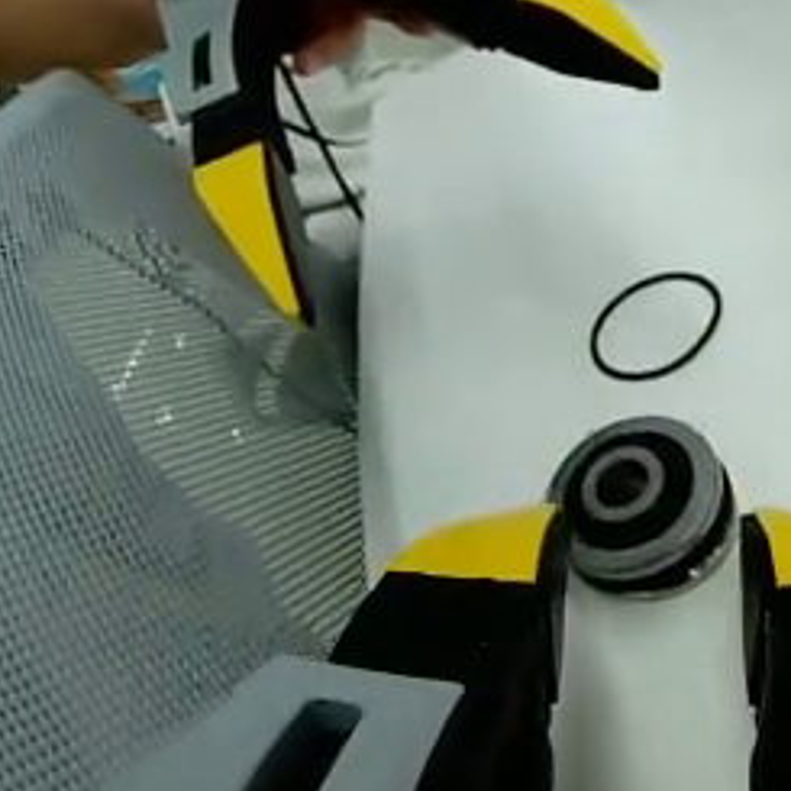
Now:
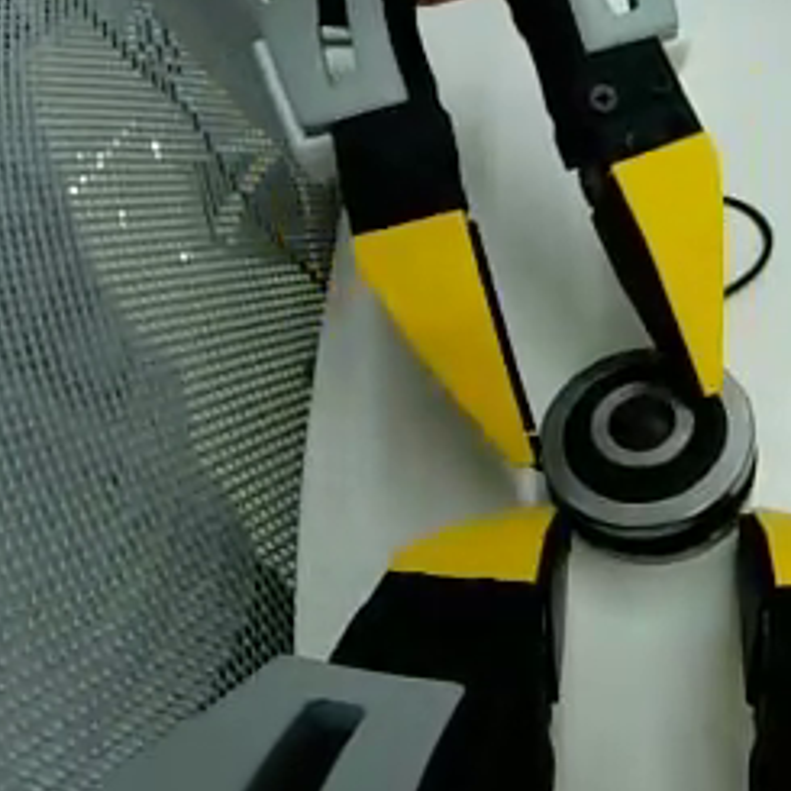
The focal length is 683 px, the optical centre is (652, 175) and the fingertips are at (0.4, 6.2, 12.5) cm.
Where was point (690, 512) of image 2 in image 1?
[674, 549]
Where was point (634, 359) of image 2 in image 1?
[612, 432]
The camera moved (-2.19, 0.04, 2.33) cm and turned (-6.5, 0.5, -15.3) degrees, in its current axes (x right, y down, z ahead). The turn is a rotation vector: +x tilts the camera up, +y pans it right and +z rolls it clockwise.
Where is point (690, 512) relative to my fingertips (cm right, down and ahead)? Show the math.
Same point in image 1: (674, 549)
Lens distortion: too large to triangulate
Depth by eye ≈ 10.8 cm
Right of the camera ≈ 0.7 cm
Down from the camera ≈ 5.8 cm
Offset = (right, down, depth) − fingertips = (0.7, 5.8, 10.8) − (0.4, 6.2, 12.5) = (0.3, -0.4, -1.7) cm
Would the fingertips close on that exact spot? yes
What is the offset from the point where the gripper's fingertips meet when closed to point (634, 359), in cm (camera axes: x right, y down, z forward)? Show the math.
Same point in image 1: (612, 432)
Lens distortion: too large to triangulate
Depth by eye ≈ 13.5 cm
Right of the camera ≈ -0.4 cm
Down from the camera ≈ 3.8 cm
Offset = (right, down, depth) − fingertips = (-0.4, 3.8, 13.5) − (0.4, 6.2, 12.5) = (-0.8, -2.4, 1.0) cm
Would the fingertips close on that exact spot? no
